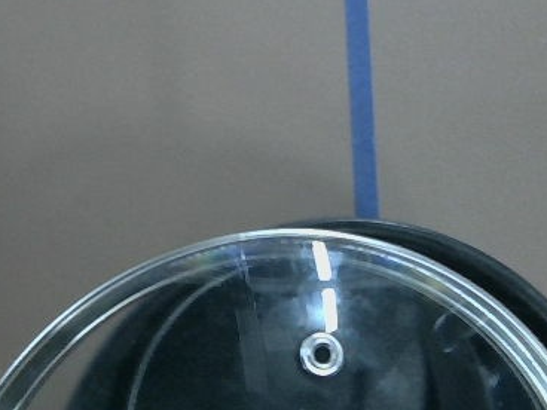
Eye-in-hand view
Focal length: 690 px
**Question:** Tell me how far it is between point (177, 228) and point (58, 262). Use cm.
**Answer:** Somewhere around 5.4 centimetres.

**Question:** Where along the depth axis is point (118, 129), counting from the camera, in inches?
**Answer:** About 12.2 inches.

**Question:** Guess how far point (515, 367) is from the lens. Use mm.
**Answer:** The depth is 224 millimetres.

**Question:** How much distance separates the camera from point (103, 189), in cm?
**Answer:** It's about 30.8 centimetres away.

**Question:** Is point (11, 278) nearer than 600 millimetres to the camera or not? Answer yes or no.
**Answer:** Yes

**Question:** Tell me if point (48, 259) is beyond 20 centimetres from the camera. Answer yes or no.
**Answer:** Yes

